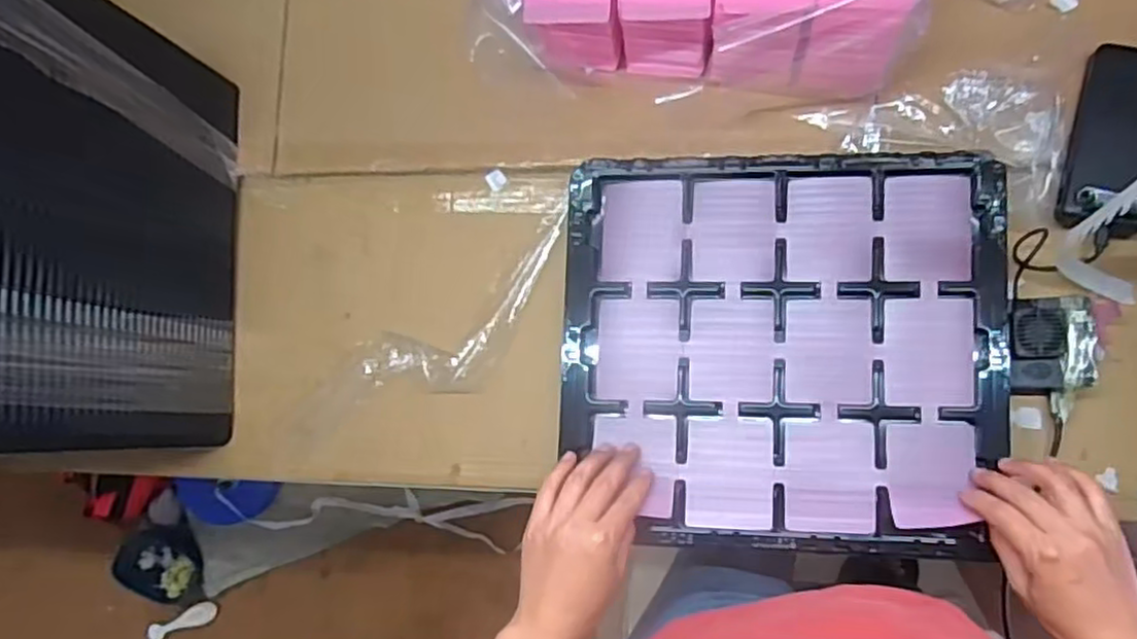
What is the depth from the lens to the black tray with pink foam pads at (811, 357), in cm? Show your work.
Opposite edges: (561, 357), (1011, 357)
Actual span across the view ≈ 37.8 cm
Apparent span = 1011 − 561 = 450 px
Focal length ≈ 710 px
Depth = focal length × actual span / apparent span = 710 × 37.8 / 450 = 59.6 cm
